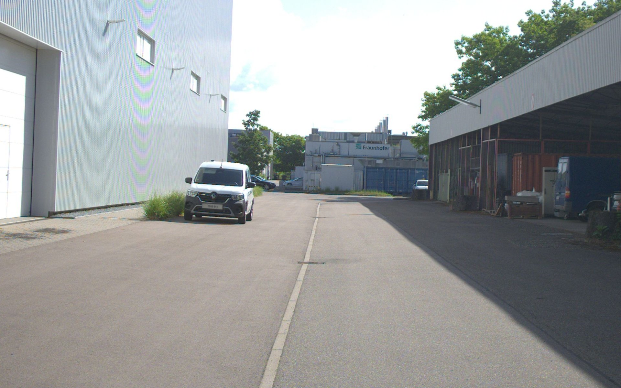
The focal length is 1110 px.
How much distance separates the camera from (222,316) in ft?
38.6

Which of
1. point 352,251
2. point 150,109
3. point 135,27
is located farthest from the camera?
point 150,109

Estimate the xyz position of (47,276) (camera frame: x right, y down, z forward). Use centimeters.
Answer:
(-347, 114, 1473)

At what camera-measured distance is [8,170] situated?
26.4 metres

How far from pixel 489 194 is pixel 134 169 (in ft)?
62.8

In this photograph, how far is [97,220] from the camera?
94.2ft

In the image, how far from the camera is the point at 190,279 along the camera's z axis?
51.0 ft

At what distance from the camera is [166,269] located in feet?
55.4

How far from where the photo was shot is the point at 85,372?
8116 mm

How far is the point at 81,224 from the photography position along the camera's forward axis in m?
27.0

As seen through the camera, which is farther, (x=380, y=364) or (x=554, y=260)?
(x=554, y=260)

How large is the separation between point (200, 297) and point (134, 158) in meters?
26.2

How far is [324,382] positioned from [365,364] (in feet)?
2.79

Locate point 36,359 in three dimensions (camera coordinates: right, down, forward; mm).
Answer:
(-2091, 1292, 8524)

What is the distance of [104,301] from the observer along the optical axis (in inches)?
492

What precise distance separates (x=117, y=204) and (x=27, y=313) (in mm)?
25810

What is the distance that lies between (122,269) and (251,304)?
3.85 m

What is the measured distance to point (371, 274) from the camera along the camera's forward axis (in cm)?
1746

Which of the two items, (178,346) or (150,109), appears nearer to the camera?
(178,346)

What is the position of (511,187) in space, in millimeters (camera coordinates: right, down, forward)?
(9340, -128, 50893)

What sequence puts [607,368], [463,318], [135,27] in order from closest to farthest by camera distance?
[607,368] < [463,318] < [135,27]

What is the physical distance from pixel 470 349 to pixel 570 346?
974 millimetres

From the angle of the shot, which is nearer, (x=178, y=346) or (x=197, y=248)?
(x=178, y=346)
